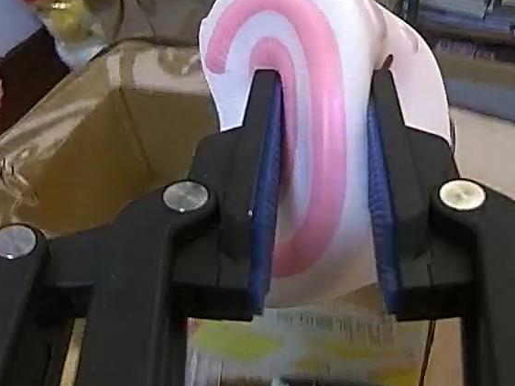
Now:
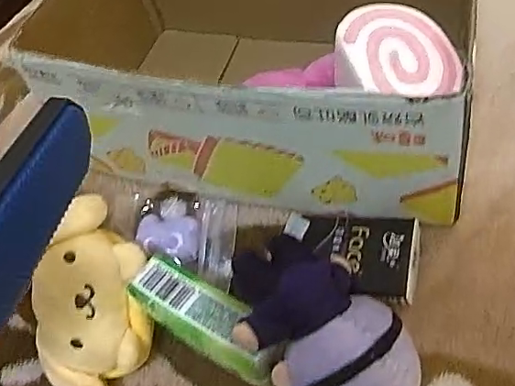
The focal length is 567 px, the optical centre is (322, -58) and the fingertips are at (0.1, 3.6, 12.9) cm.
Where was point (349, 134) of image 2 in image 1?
[326, 333]
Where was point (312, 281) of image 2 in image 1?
out of view
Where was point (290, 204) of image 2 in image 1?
[272, 368]
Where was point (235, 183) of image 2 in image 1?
[220, 347]
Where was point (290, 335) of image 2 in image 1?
out of view
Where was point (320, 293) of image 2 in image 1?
out of view
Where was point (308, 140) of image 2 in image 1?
[288, 332]
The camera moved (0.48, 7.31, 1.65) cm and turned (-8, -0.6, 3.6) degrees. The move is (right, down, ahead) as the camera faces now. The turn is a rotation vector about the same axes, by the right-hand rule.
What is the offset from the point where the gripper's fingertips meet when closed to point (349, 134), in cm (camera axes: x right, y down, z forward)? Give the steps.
Same point in image 1: (326, 333)
Lens distortion: too large to triangulate
Depth by eye ≈ 23.9 cm
Right of the camera ≈ 1.2 cm
Down from the camera ≈ 8.4 cm
Offset = (right, down, depth) − fingertips = (1.2, 8.4, 23.9) − (0.1, 3.6, 12.9) = (1.1, 4.8, 11.0) cm
Between the fingers? no
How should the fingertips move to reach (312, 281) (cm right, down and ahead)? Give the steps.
Same point in image 1: out of view, so can't triangulate
Depth by eye ≈ 20.7 cm
Right of the camera ≈ -0.4 cm
Down from the camera ≈ 14.2 cm
Offset = (right, down, depth) − fingertips = (-0.4, 14.2, 20.7) − (0.1, 3.6, 12.9) = (-0.5, 10.6, 7.8) cm
Between the fingers? no
